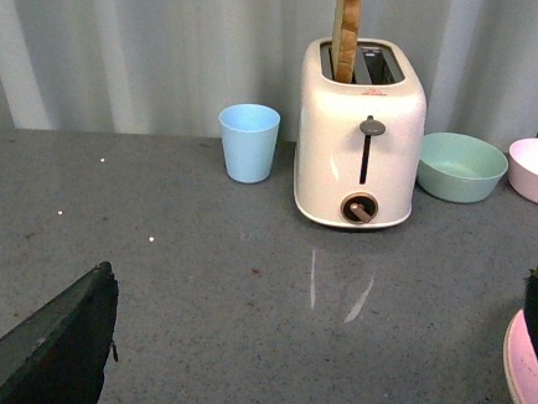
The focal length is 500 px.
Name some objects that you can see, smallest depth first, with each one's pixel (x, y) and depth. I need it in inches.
1. cream toaster: [358, 148]; 19.7 in
2. blue cup: [249, 131]; 23.8 in
3. green bowl: [454, 167]; 27.7 in

